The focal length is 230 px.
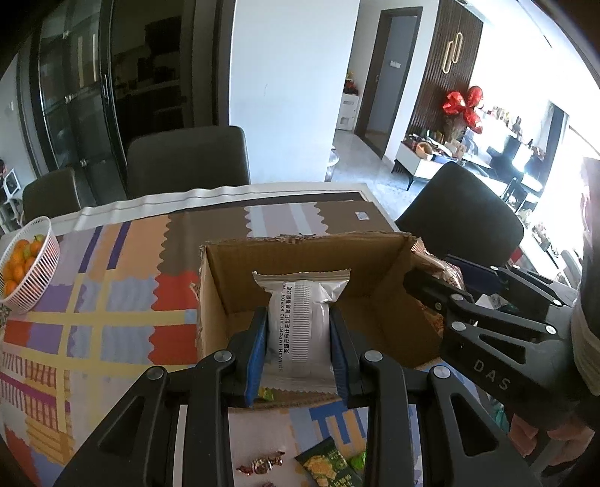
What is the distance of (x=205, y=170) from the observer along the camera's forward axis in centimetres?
57.4

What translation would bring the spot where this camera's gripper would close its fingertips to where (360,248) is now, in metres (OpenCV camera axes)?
(0.070, -0.042, 0.116)

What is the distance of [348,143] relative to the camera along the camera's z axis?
2789 mm

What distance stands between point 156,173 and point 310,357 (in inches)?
25.73

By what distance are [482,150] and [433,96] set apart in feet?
5.369

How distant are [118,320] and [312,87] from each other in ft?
4.125

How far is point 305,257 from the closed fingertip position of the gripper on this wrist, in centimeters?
11.5

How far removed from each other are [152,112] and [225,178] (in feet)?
9.275

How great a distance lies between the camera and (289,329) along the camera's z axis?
0.102 m

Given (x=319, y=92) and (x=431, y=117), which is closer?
(x=319, y=92)

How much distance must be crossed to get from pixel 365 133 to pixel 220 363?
3.729 meters

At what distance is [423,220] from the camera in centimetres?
69.1

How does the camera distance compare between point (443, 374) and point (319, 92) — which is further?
point (319, 92)

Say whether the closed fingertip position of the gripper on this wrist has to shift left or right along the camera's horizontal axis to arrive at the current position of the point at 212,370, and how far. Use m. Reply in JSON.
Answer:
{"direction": "left", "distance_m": 0.029}

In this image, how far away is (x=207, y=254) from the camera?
20.8 centimetres

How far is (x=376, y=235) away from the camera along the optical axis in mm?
239

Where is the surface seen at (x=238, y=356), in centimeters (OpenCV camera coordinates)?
(-2.2, 3.9, 8.0)

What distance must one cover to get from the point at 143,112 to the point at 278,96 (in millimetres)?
2474

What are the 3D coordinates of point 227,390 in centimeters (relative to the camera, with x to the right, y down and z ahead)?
(-2.3, 4.5, 6.5)

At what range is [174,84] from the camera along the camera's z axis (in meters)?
1.974

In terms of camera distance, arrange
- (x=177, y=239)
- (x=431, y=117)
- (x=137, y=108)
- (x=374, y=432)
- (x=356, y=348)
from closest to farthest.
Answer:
1. (x=374, y=432)
2. (x=356, y=348)
3. (x=177, y=239)
4. (x=431, y=117)
5. (x=137, y=108)

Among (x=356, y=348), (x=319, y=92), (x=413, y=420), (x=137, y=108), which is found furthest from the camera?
(x=137, y=108)

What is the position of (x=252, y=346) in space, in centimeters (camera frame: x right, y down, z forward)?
(-1.8, 3.7, 8.6)

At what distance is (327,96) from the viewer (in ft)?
3.368

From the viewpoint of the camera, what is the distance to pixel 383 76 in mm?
2355

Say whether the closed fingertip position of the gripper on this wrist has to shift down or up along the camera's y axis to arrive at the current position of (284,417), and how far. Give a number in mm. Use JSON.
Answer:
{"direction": "down", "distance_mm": 165}

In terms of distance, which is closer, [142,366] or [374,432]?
[374,432]
